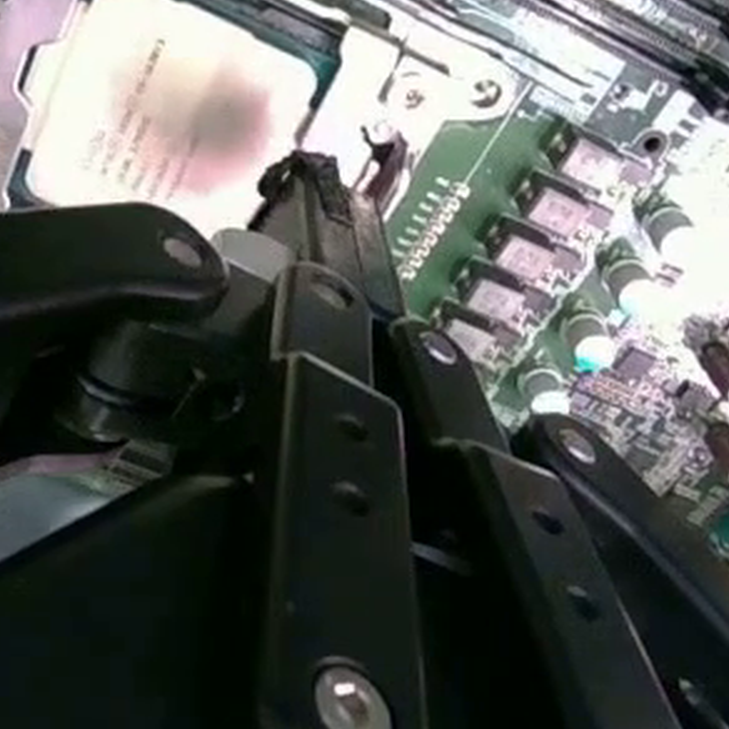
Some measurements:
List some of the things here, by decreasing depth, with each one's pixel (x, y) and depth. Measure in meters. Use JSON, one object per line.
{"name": "cylindrical capacitor", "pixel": [543, 388], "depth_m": 0.198}
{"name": "cylindrical capacitor", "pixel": [590, 343], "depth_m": 0.190}
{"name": "cylindrical capacitor", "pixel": [627, 280], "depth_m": 0.184}
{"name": "cylindrical capacitor", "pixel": [672, 233], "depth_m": 0.177}

